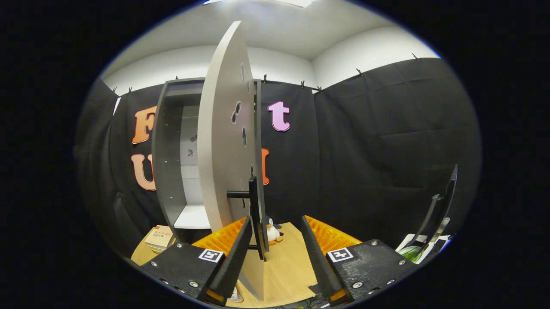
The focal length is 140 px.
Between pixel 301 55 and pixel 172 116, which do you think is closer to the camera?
pixel 172 116

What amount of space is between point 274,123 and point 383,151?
2.636ft

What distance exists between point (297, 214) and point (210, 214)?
1094 mm

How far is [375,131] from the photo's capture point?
2.480ft

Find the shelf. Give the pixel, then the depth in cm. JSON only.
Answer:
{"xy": [194, 218], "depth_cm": 44.4}

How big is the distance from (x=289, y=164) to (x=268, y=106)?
537 mm

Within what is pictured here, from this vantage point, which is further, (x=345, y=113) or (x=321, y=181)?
(x=321, y=181)

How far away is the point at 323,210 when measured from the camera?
43.85 inches

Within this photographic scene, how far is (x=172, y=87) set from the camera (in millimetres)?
336

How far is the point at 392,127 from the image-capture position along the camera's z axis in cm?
64.4

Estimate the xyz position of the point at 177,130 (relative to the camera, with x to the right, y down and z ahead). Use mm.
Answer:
(-483, -164, 533)

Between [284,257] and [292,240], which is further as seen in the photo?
[292,240]

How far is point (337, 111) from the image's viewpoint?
1.019 m

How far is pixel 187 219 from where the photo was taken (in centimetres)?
42.1

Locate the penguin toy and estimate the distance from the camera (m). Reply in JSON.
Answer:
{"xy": [272, 231], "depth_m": 0.702}

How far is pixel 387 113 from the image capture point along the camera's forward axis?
0.659 meters

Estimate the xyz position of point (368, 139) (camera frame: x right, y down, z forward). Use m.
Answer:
(0.610, -0.162, 0.804)

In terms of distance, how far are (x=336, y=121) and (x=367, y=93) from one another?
37.6 centimetres

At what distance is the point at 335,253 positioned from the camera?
0.064 meters

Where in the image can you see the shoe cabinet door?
(221,142)
